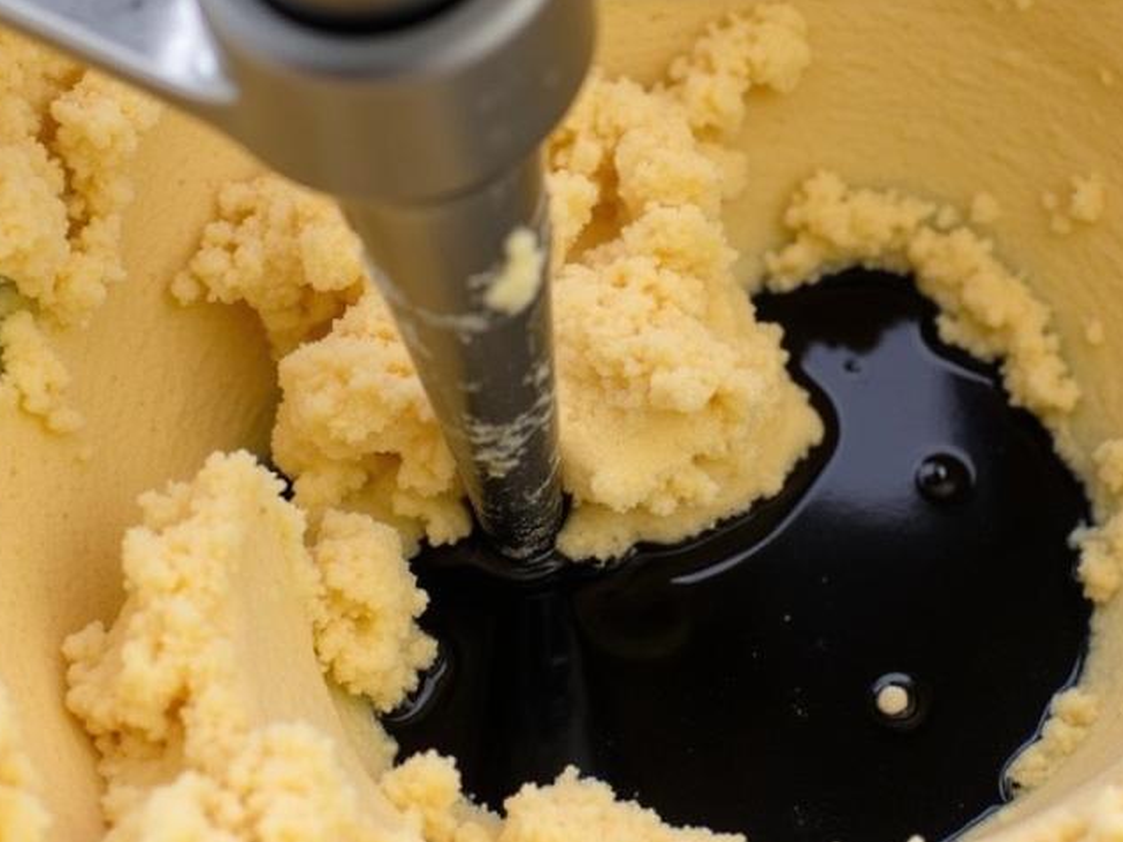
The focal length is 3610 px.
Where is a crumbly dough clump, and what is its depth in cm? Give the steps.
Position in the image: (616, 319)
Edge pixels: (278, 405), (734, 269)
Span in pixels = sqrt((734 - 278)^2 + (405 - 269)^2) = 476 px
Real span ≈ 6.3 cm
Distance from the camera = focal length * real span / span in pixels = 3610 * 6.3 / 476 = 47.8 cm
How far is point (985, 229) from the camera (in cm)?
51.3
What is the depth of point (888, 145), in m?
0.513
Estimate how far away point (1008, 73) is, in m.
0.503
